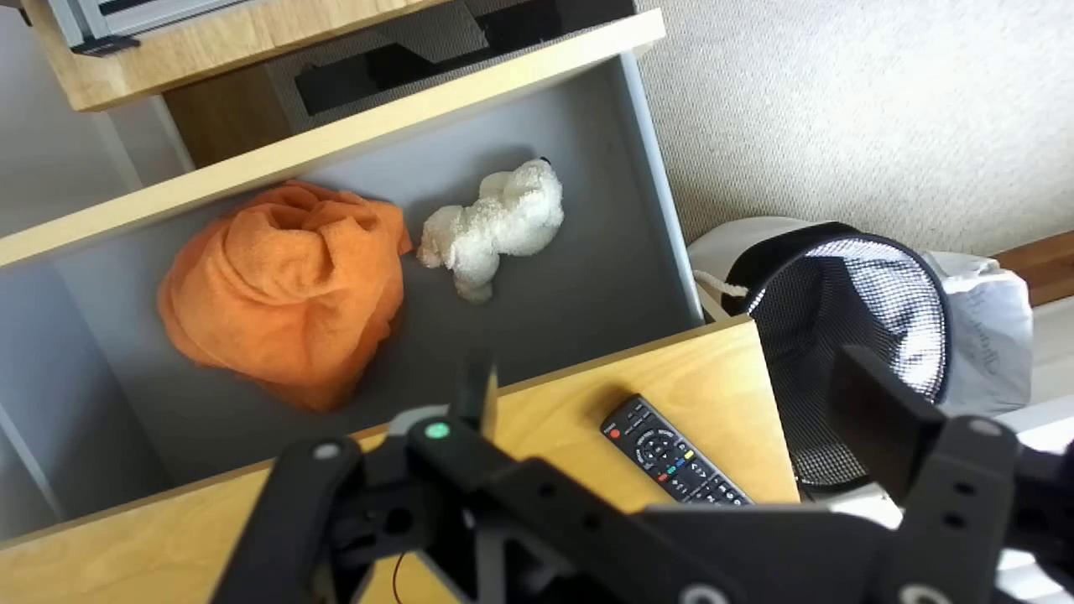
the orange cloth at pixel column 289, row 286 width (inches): 10
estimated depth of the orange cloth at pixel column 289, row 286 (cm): 64
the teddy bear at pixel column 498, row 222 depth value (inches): 27
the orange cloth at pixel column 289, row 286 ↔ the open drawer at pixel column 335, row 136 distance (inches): 7
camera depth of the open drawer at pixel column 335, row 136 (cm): 56
